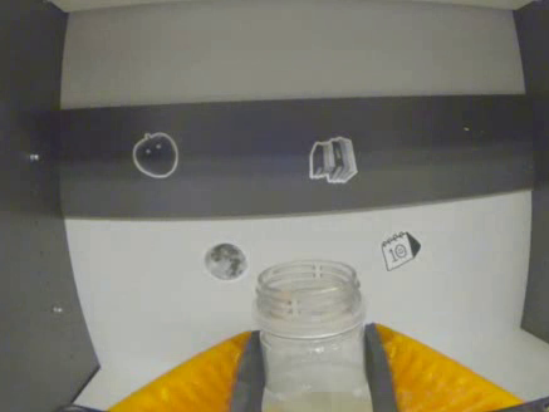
Pixel 290,178 — depth? Use mm. Relative to the camera, pixel 290,178 sits at a depth of 380mm.
Pixel 493,25 — depth? Use mm. Relative to the camera, pixel 493,25 sits at a depth of 363mm.
Pixel 441,209 — depth? Use mm. Relative to the camera, pixel 441,209 sits at a depth of 393mm.
Pixel 162,185 — depth? Use mm. Relative to the camera, pixel 162,185 sits at a depth of 377mm.
Pixel 334,52 — depth? Use mm. Relative to the camera, pixel 334,52 sits at a depth of 364mm.
